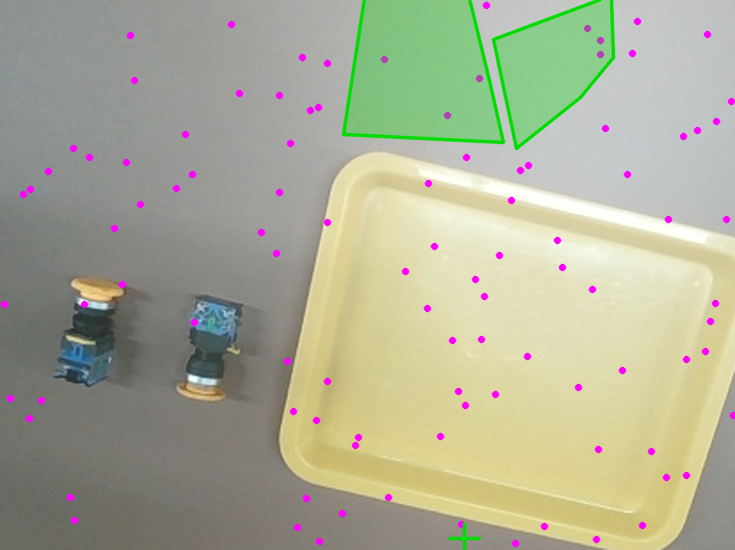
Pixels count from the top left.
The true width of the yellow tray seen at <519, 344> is 33.2 cm.
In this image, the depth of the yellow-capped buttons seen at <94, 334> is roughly 53.4 cm.
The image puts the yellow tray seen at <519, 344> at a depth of 55.5 cm.
